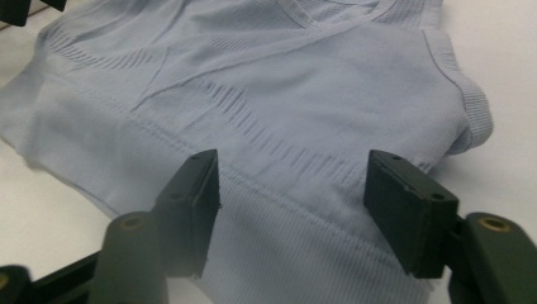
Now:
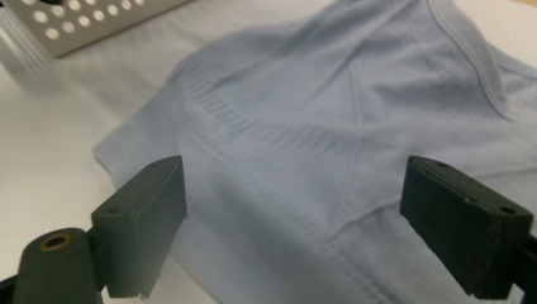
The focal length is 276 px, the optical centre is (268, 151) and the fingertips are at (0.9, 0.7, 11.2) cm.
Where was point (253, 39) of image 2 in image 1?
[108, 3]
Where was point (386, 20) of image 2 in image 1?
out of view
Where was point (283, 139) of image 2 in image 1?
[120, 64]
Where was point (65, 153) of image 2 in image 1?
out of view
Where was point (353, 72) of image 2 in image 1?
[185, 13]
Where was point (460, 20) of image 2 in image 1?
out of view
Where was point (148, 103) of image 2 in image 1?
[25, 68]
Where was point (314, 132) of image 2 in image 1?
[140, 53]
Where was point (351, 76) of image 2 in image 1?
[184, 16]
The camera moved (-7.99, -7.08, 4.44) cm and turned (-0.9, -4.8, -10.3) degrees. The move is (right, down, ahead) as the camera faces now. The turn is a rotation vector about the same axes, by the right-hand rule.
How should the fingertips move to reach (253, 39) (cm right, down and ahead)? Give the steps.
In image 1: (108, 3)
Lens distortion: small
Corrected for the turn = (108, 3) rotated by (0.9, 4.8, 10.3) degrees = (164, -20)
Disparity in x = 164 - 253 = -89 px
Pixels from centre = 164 - 268 = -104 px
Depth = (focal length * move right - pixels from centre * move ahead) / disparity = (276 * (-7.99) - (-104) * 4.44) / (-89) = (-2205.24 - (-461.76)) / (-89) = -1743.48 / (-89) = 19.6 cm
Right of the camera = (x - centre x) * depth / focal length = (253 - 268) * 19.6 / 276 = -1.1 cm
Down from the camera = (y - centre y) * depth / focal length = (39 - 151) * 19.6 / 276 = -8.0 cm
From the fingertips = (right, down, depth) - fingertips = (-1.1, -8.0, 19.6) - (0.9, 0.7, 11.2) = (-2.0, -8.7, 8.4) cm
Between the fingers? no
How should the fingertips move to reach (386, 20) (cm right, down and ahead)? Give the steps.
In image 1: out of view, so can't triangulate
Estimated depth: about 18.6 cm
Right of the camera: about 8.1 cm
Down from the camera: about -8.9 cm
From the fingertips = (right, down, depth) - fingertips = (8.1, -8.9, 18.6) - (0.9, 0.7, 11.2) = (7.2, -9.6, 7.4) cm
Between the fingers? no
